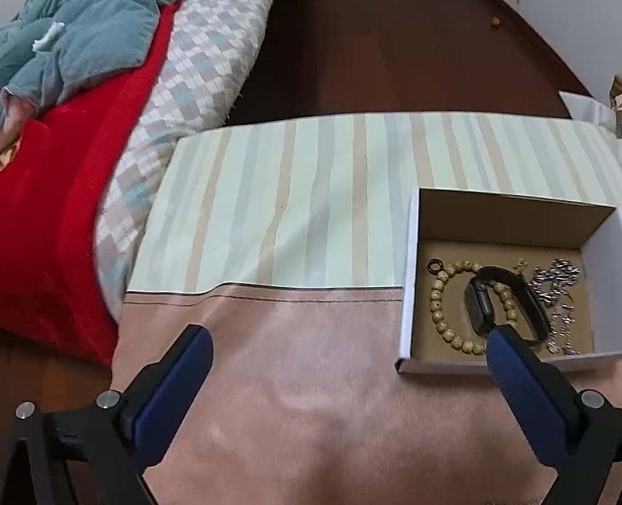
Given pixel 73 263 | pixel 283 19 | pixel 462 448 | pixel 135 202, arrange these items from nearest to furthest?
pixel 462 448 → pixel 73 263 → pixel 135 202 → pixel 283 19

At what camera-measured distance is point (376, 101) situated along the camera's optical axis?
1.04m

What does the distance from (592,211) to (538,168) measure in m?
0.12

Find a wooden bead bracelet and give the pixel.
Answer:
(437,301)

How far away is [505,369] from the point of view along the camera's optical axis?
9.0 centimetres

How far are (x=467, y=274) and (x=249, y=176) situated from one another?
23.9cm

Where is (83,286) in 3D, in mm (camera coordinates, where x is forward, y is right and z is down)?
(313, -251, 42)

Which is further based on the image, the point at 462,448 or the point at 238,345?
the point at 238,345

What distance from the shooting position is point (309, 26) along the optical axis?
1372mm

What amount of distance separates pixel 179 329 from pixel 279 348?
9.4 centimetres

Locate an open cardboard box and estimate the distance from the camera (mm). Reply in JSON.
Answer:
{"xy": [618, 263], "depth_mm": 184}

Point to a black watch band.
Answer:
(479,304)

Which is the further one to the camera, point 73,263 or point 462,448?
point 73,263

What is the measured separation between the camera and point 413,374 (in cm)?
23.9

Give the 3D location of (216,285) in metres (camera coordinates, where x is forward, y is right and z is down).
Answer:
(0.302, -0.086, 0.030)

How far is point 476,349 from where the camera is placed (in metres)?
0.23

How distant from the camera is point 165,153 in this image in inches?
15.28

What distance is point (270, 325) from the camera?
0.901 feet

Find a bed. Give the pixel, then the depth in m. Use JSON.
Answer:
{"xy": [68, 185], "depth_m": 0.326}

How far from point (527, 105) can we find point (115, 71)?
47.68 inches

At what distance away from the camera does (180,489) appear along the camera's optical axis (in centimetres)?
22.0
